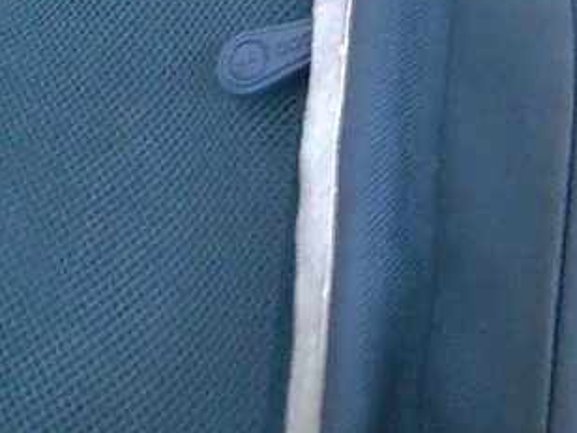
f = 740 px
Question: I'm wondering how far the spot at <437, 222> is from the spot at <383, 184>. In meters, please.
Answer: 0.011 meters.

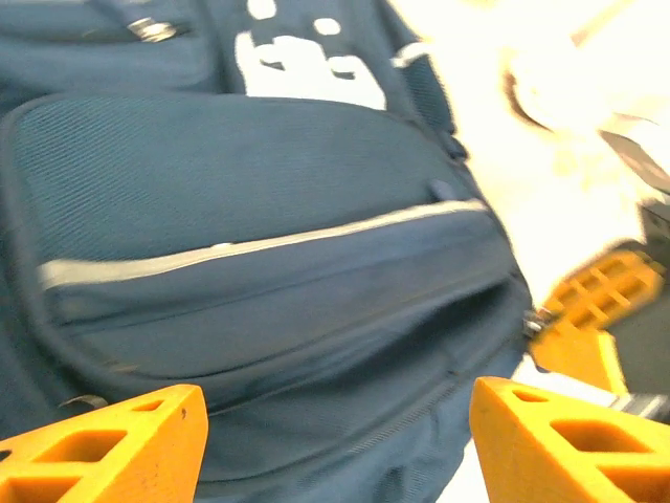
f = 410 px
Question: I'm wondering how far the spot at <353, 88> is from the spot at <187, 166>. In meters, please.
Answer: 0.143 meters.

